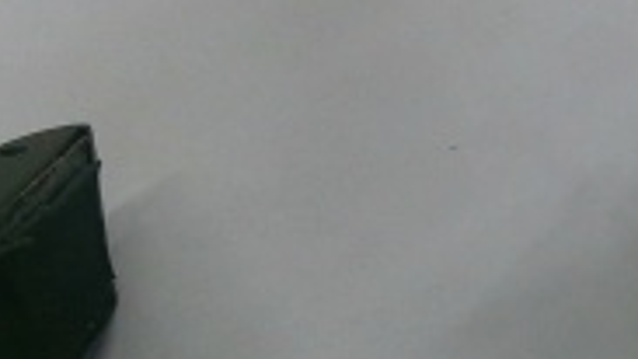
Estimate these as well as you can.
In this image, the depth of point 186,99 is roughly 113 millimetres.
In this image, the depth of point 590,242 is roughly 102 millimetres.
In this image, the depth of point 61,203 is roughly 79 millimetres.
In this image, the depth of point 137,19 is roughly 120 millimetres.
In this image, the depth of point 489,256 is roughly 102 millimetres.
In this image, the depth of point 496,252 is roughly 102 millimetres.
